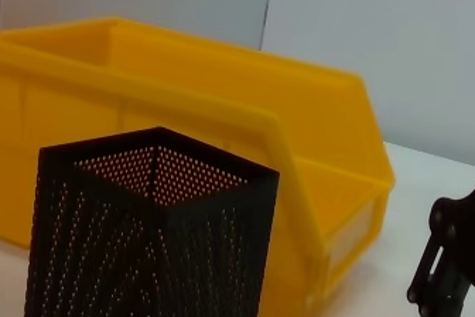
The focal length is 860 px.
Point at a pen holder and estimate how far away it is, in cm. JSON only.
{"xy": [154, 218], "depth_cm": 30.7}
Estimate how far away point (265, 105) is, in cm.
54.7
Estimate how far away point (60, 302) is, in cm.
34.4
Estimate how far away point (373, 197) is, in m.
0.51
